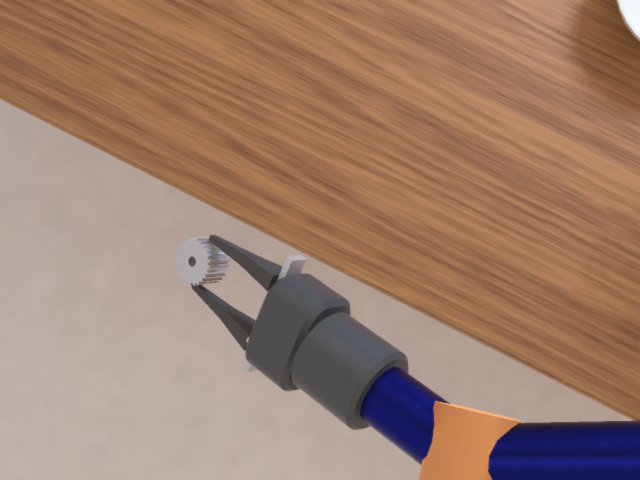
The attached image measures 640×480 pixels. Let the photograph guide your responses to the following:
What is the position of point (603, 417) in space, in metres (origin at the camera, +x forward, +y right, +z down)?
(1.566, 0.460, 0.288)

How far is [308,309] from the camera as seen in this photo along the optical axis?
2.046 ft

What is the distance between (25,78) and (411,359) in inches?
32.92

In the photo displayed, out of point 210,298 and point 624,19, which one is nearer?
point 210,298

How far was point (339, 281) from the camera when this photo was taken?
62.47 inches

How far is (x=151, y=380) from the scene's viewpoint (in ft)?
5.14

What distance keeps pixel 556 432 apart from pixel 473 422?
0.153ft

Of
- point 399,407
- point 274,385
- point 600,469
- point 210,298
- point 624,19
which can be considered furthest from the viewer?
point 274,385

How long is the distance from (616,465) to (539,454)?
0.137ft

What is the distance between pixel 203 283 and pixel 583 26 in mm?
503

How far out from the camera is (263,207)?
0.95 m

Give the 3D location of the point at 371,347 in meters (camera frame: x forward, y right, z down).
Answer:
(0.608, 0.032, 0.068)

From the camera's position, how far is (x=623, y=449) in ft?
1.73

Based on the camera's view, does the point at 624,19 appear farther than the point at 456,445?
Yes

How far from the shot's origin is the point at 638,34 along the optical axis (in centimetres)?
92.3

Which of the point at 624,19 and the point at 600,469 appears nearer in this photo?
the point at 600,469

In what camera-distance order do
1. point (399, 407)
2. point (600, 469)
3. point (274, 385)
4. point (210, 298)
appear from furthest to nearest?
1. point (274, 385)
2. point (210, 298)
3. point (399, 407)
4. point (600, 469)

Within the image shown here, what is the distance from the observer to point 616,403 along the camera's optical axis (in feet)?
3.05

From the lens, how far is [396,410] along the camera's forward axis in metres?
0.59

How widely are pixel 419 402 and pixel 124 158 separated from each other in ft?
1.57

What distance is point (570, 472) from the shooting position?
0.54m

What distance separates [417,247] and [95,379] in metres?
0.81

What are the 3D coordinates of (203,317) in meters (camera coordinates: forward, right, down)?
(1.579, -0.190, 0.127)
